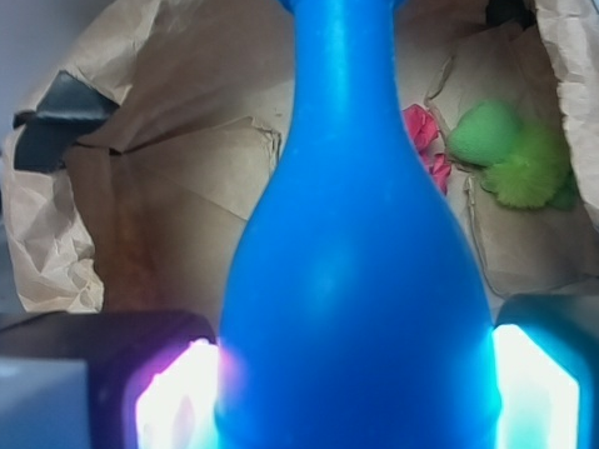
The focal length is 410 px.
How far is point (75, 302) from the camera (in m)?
0.14
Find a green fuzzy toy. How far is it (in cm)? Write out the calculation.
Pixel: (524, 156)
Endpoints: (496, 198), (537, 122)
Apparent span = sqrt((537 - 496)**2 + (198 - 122)**2) = 86 px
Actual span ~ 4.4 cm
Depth = focal length * actual span / apparent span = 410 * 4.4 / 86 = 21.0 cm
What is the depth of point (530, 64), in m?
0.22
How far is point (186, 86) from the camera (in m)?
0.23
